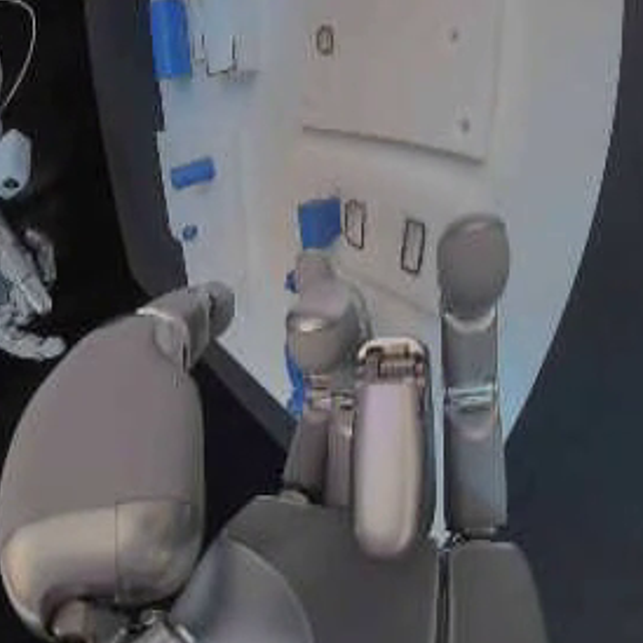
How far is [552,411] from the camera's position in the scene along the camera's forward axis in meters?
0.140

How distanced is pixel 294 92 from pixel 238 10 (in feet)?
0.194

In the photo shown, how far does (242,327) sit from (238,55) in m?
0.194

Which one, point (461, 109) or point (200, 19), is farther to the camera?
point (200, 19)

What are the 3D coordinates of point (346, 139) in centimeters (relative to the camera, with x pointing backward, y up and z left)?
(-16.3, 7.8, -1.5)

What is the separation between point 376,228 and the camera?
0.168m

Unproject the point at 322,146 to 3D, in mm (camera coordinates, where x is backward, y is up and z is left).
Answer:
(-174, 79, -2)

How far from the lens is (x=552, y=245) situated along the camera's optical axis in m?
0.118

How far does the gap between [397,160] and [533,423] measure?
0.420 ft

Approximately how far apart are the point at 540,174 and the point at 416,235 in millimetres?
62

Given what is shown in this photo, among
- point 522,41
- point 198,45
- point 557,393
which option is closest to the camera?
point 522,41

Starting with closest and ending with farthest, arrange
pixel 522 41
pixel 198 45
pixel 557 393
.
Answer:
1. pixel 522 41
2. pixel 557 393
3. pixel 198 45

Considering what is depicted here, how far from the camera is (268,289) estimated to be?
0.253 meters

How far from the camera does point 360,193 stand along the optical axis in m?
0.168

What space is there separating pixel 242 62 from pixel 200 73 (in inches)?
2.72

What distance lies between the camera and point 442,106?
0.124m

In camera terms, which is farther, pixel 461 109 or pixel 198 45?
pixel 198 45

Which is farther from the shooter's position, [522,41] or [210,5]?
[210,5]

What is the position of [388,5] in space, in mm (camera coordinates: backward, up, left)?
(-119, 113, -35)

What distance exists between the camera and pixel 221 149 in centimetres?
22.9

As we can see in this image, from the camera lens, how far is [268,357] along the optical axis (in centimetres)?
29.5

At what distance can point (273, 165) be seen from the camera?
20.2 cm

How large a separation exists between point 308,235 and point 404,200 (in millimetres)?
52
